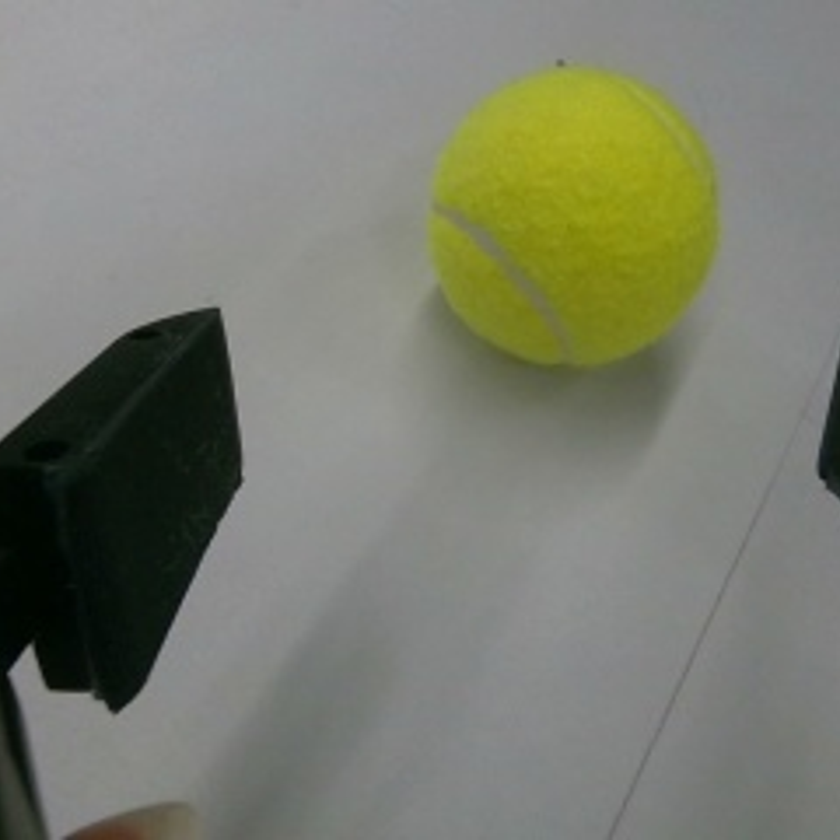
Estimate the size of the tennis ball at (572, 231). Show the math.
Real size: about 6.1 cm
Opposite edges: (572, 68), (572, 362)
Size in pixels = 362 - 68 = 294 px
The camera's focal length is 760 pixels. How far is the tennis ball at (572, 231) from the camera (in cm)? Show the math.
Distance from the camera = focal length * real size / size in pixels = 760 * 6.1 / 294 = 15.8 cm
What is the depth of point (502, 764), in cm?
14.0
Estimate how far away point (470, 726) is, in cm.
14.3
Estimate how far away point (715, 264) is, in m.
0.23
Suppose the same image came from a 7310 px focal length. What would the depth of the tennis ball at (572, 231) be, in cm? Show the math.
Distance from the camera = focal length * real size / size in pixels = 7310 * 6.1 / 294 = 151.7 cm
